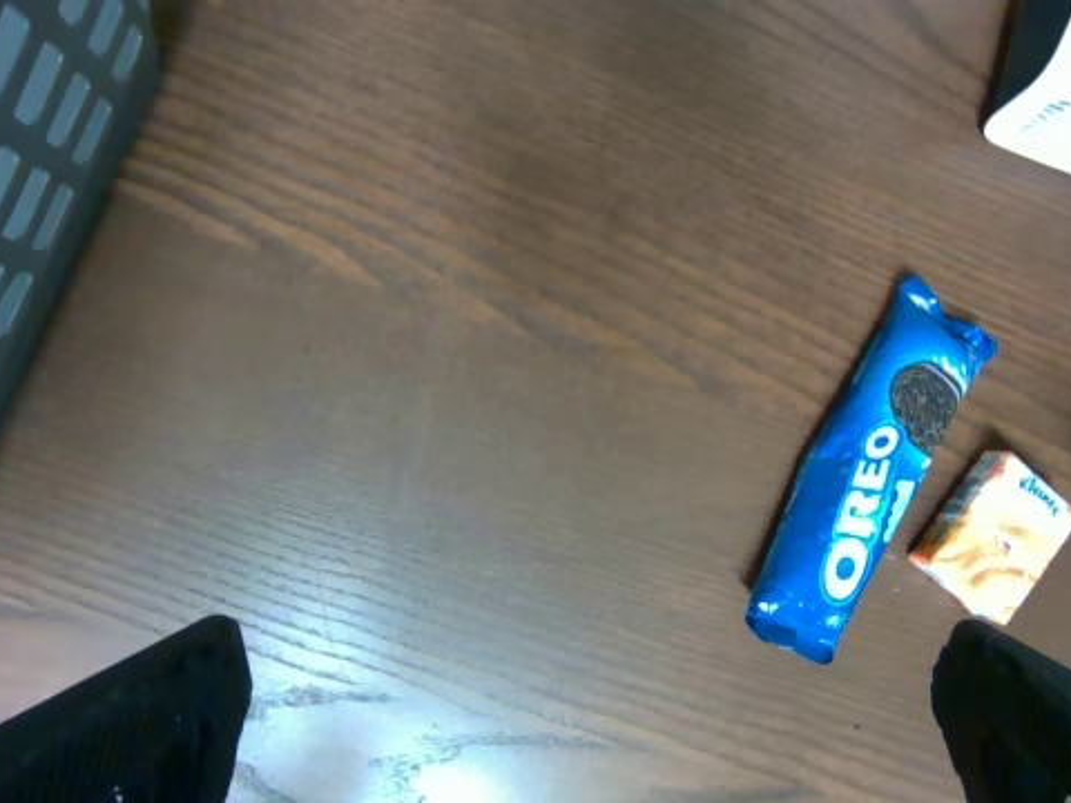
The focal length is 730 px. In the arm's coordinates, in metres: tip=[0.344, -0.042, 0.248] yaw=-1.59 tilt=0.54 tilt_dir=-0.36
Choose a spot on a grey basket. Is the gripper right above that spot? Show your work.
Grey basket: at (10, 79)
Going straight down, the gripper lands at: (479, 497)
Error right in the picture ~ -0.150 m
Error up in the picture ~ 0.136 m
Picture right, in the arm's axes = (cos(yaw), sin(yaw)) = (cos(-1.59), sin(-1.59)) = (-0.019, -1.000)
Picture up, in the arm's axes = (-sin(yaw), cos(yaw)) = (1.000, -0.019)
Move = error right * picture right + error up * picture up = -0.150 * (-0.019, -1.000) + 0.136 * (1.000, -0.019) = (0.139, 0.147) m
Target = tip + move = (0.344, -0.042) + (0.139, 0.147) = (0.483, 0.105) m
Distance to move = sqrt(0.139**2 + 0.147**2) = 0.202 m
Lined up (within 0.02 m)? 0.202 >= 0.02, so no
